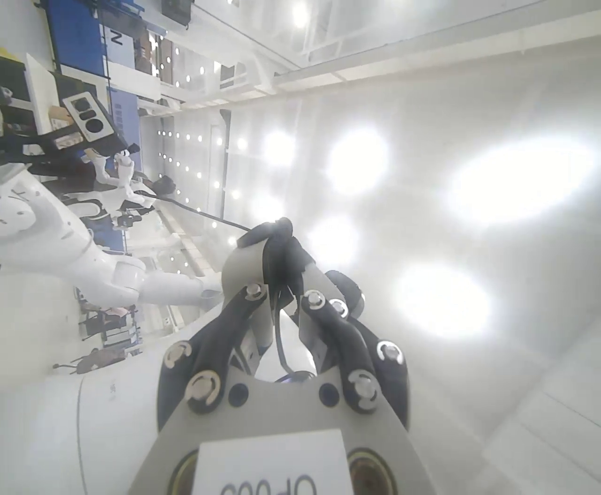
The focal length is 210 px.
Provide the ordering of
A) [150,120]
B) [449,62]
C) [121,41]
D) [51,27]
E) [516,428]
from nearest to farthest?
1. [449,62]
2. [516,428]
3. [51,27]
4. [121,41]
5. [150,120]

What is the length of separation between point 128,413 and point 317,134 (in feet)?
15.506

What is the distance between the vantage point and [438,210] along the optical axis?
9.832 feet

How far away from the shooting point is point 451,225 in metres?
2.913

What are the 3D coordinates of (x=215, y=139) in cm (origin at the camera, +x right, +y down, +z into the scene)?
(-229.3, -331.4, 650.8)

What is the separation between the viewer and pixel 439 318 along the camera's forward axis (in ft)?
10.553

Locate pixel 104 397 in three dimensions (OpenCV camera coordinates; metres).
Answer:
(-0.288, 0.237, 0.327)

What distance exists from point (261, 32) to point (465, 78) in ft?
12.941

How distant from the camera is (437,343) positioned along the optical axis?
329.0cm

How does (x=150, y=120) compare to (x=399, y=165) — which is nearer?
(x=399, y=165)

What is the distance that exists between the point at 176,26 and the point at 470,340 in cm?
740.6

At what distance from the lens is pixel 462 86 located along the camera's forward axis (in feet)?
8.618

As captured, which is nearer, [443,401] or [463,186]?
[463,186]

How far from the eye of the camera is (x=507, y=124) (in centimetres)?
240.5

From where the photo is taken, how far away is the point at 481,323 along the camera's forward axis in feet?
9.391

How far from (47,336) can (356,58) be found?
6.218 m

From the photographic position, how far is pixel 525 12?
2055mm

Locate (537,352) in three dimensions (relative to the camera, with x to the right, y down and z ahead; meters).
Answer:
(2.979, 1.282, 2.512)

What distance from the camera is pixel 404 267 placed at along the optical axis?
3.441 meters

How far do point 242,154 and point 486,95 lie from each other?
199.49 inches

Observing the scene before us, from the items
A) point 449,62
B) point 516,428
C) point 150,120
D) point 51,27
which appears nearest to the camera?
point 449,62

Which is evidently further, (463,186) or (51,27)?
(51,27)

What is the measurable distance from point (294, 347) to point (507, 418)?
441.1 cm
